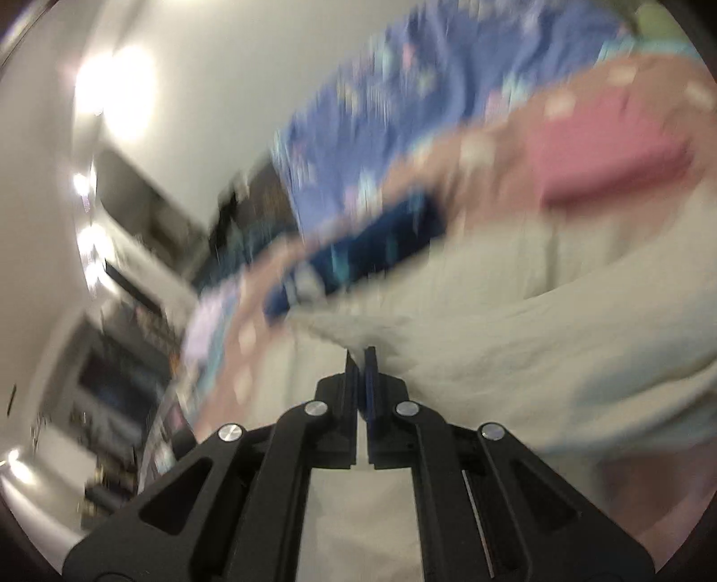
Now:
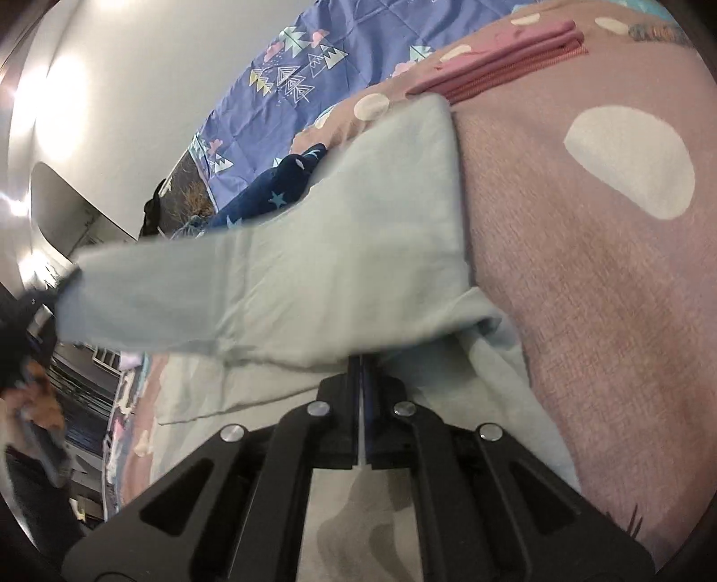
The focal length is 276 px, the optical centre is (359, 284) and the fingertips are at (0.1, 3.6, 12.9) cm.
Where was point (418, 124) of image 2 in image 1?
[556, 241]
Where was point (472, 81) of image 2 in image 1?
[600, 193]
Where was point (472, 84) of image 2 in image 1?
[599, 194]
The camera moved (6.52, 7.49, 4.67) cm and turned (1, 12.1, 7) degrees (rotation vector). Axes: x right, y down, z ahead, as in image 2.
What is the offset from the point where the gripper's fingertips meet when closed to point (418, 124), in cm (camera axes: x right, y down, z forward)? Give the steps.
Match in image 1: (556, 241)
Lens distortion: too large to triangulate
Estimated depth ≈ 16.1 cm
Right of the camera ≈ 4.0 cm
Down from the camera ≈ -10.9 cm
Offset = (right, down, depth) - fingertips = (4.0, -10.9, 16.1) - (0.1, 3.6, 12.9) = (3.9, -14.5, 3.2) cm
Would the fingertips close on that exact spot? no
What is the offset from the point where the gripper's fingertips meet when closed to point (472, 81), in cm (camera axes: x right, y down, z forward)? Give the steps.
Match in image 1: (600, 193)
Lens distortion: too large to triangulate
Estimated depth ≈ 15.8 cm
Right of the camera ≈ 8.8 cm
Down from the camera ≈ -15.9 cm
Offset = (right, down, depth) - fingertips = (8.8, -15.9, 15.8) - (0.1, 3.6, 12.9) = (8.7, -19.5, 2.9) cm
Would the fingertips close on that exact spot? no
